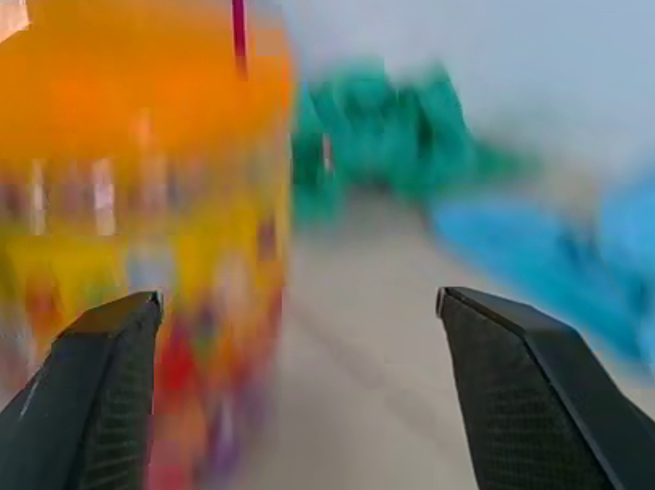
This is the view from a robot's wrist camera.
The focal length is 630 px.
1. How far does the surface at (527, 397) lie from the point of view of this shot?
73 mm
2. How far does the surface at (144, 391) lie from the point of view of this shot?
85 mm
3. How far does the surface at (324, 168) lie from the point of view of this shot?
524 mm
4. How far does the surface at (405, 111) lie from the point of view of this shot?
578 mm
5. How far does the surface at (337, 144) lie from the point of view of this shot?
533 mm
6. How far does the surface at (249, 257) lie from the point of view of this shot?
238 mm
